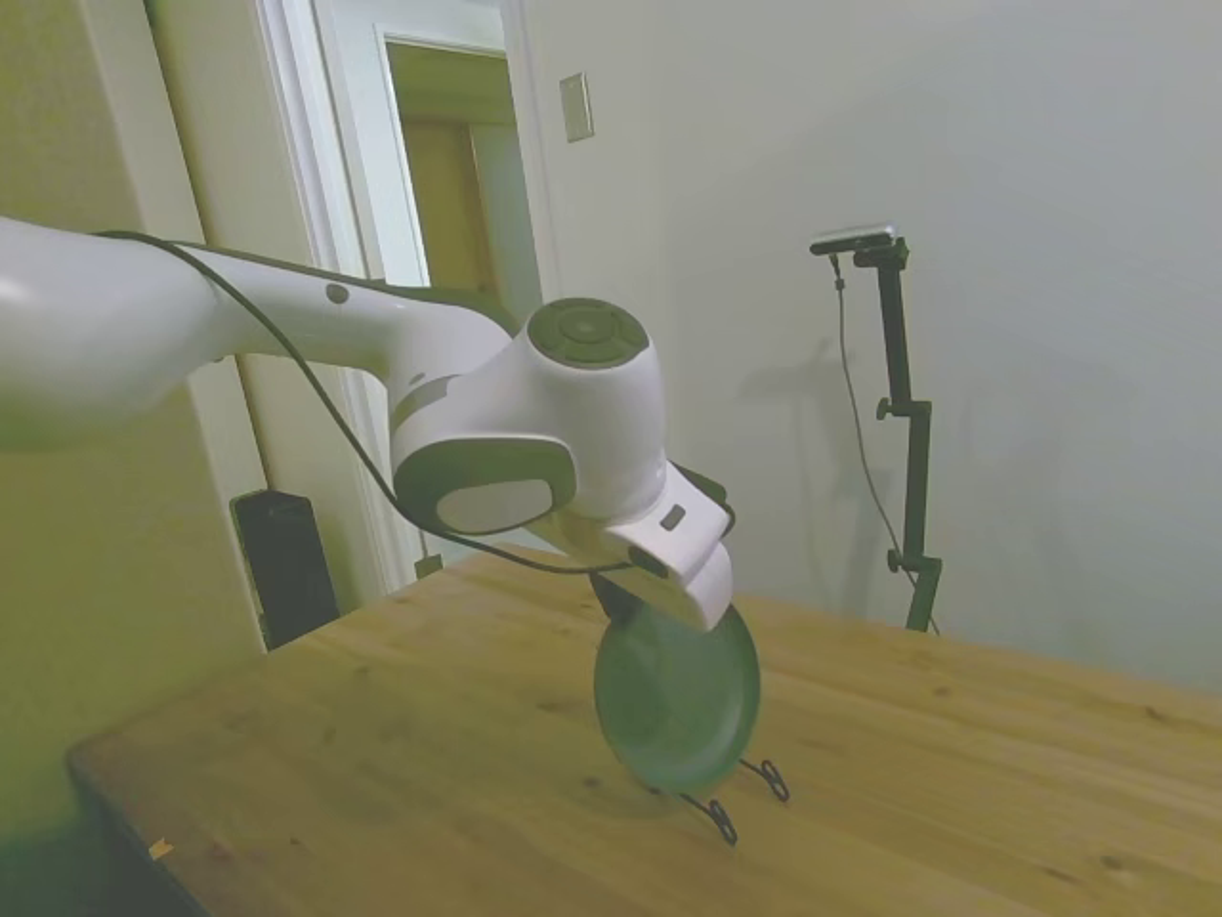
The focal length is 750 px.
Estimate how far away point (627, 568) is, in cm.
58.0
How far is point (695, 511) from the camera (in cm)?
52.7
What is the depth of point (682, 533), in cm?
51.6
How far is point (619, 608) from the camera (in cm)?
66.2
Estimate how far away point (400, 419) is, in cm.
45.9
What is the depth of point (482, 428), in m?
0.43
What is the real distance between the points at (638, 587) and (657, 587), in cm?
2.5
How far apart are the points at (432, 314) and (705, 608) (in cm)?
27.9
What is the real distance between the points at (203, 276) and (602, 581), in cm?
38.0
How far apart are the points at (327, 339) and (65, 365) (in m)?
0.17
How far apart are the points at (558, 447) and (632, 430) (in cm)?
4.6
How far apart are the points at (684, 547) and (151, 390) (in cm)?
32.6
